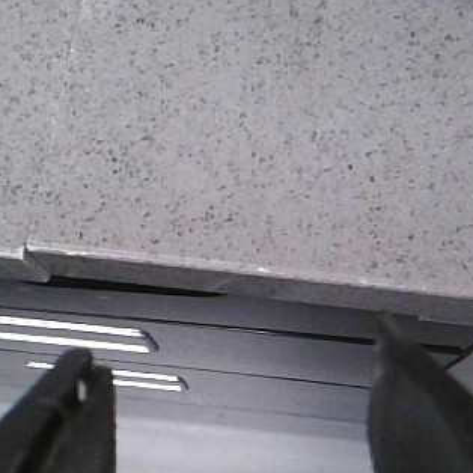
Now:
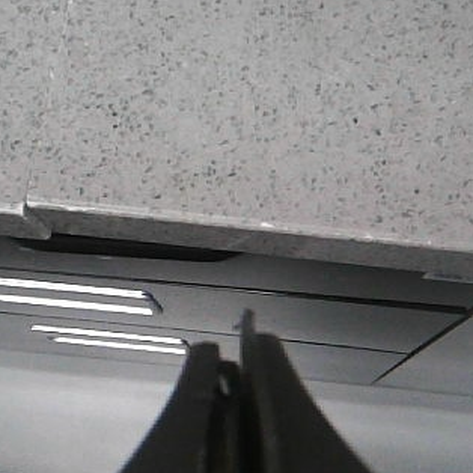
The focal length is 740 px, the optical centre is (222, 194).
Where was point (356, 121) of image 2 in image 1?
[351, 167]
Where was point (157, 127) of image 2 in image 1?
[156, 172]
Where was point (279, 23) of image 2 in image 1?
[275, 71]
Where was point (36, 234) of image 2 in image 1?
[36, 276]
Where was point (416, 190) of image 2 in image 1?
[410, 236]
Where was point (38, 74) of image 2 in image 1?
[40, 120]
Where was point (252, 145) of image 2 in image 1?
[249, 191]
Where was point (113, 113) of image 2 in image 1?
[113, 159]
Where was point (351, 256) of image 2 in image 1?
[347, 301]
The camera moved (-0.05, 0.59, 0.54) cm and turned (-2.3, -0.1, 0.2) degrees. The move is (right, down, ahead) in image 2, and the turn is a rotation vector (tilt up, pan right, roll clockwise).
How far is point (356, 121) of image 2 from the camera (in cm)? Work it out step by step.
Same point in image 1: (351, 167)
Lens distortion: small
Without the rotation = (351, 167) rotated by (2.3, 0.1, -0.2) degrees = (352, 137)
Parallax in y = 137 - 121 = 16 px
Pixels from centre = 137 - 194 = -57 px
Depth = (focal length × move down - pixels from centre × move ahead) / parallax = (740 × 0.59 - (-57) × 0.54) / 16 = (436.6 - (-30.78)) / 16 = 467.38 / 16 = 29.2 cm
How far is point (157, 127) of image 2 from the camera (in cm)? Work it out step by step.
Same point in image 1: (156, 172)
Lens distortion: small
Without the rotation = (156, 172) rotated by (2.3, 0.1, -0.2) degrees = (157, 142)
Parallax in y = 142 - 127 = 15 px
Pixels from centre = 142 - 194 = -52 px
Depth = (focal length × move down - pixels from centre × move ahead) / parallax = (740 × 0.59 - (-52) × 0.54) / 15 = (436.6 - (-28.08)) / 15 = 464.68 / 15 = 31.0 cm
